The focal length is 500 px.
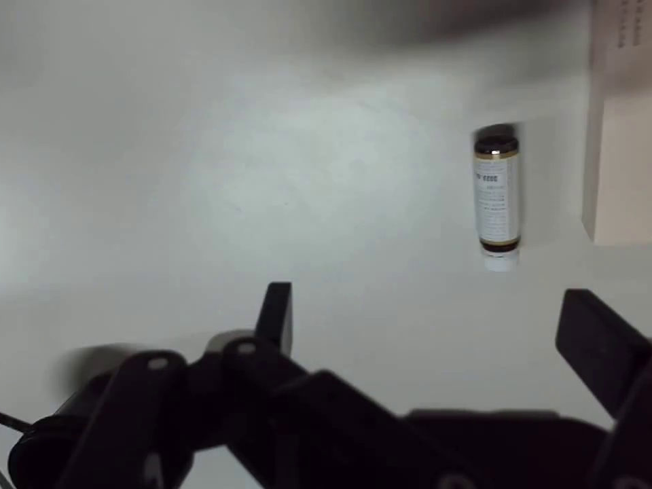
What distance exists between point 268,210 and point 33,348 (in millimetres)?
226

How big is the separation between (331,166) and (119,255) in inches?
6.52

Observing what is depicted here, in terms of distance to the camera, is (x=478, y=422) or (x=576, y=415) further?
(x=576, y=415)

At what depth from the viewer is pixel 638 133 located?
0.961 feet

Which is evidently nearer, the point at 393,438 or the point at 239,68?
the point at 393,438

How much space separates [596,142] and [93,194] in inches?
12.71

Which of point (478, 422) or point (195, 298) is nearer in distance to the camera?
point (478, 422)

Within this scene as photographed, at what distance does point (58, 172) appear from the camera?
331mm

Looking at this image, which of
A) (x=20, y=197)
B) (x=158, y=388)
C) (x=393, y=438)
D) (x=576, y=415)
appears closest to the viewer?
(x=393, y=438)

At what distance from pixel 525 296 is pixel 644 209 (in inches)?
3.76

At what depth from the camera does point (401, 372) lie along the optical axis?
15.62 inches

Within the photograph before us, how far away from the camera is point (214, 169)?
327 millimetres

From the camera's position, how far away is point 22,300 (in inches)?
14.87

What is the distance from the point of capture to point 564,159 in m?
0.31

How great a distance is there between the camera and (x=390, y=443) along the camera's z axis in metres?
0.08

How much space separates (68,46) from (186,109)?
0.07 metres

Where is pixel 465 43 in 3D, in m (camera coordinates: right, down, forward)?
(0.080, -0.116, 0.285)

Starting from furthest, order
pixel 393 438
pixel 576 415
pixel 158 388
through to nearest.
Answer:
pixel 576 415, pixel 158 388, pixel 393 438

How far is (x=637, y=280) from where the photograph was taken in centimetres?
35.0

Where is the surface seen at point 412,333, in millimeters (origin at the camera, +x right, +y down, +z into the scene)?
(66, 68, 380)

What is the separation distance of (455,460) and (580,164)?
29.2 cm

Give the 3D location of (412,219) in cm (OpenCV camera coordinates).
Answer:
(5.9, -1.7, 33.8)

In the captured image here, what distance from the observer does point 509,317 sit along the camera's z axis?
0.37 metres
